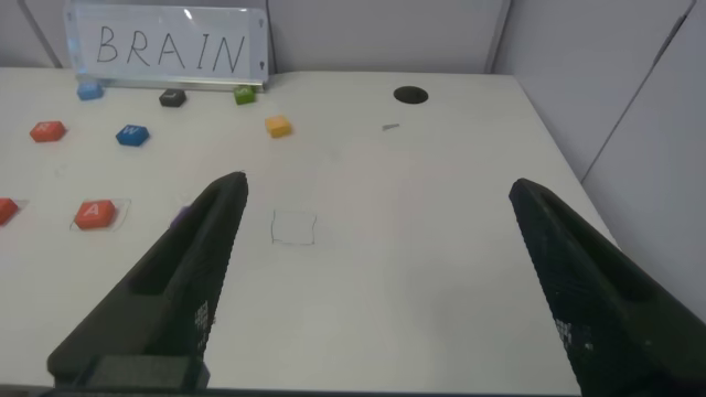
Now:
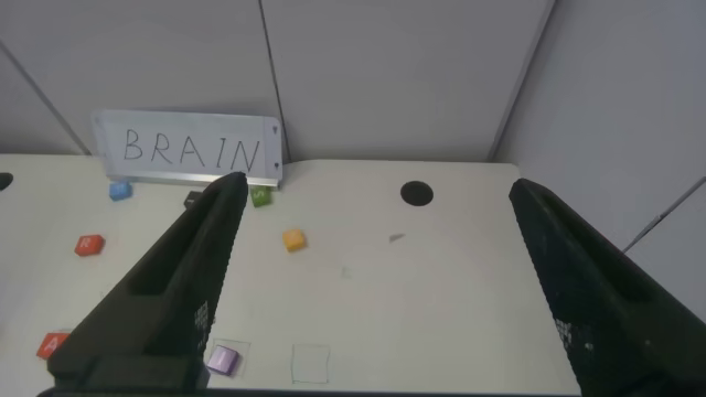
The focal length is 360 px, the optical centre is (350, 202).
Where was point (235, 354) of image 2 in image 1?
hidden
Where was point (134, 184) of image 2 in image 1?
[106, 89]
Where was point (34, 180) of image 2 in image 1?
out of view
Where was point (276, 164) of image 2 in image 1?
[261, 63]
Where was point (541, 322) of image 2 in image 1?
[553, 193]
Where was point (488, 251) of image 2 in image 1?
[489, 138]
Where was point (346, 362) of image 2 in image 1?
[336, 226]
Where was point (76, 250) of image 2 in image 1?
[32, 134]
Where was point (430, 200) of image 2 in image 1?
[425, 100]
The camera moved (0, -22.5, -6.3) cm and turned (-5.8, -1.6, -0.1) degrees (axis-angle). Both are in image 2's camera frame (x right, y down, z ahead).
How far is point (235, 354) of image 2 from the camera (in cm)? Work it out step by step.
In image 1: hidden, so can't triangulate
Depth by eye ≈ 46.5 cm
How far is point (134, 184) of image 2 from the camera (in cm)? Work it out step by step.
In image 1: (106, 89)
Lens distortion: small
Corrected for the turn = (106, 89) rotated by (5.8, 1.6, 0.1) degrees = (112, 50)
Parallax in y = 50 - 184 = -134 px
Pixels from centre = 50 - 202 = -152 px
Depth = (focal length · move down - pixels from centre · move ahead) / parallax = (360 · (-22.5) - (-152) · (-6.3)) / (-134) = (-8100 - 957.6) / (-134) = -9057.6 / (-134) = 67.6 cm
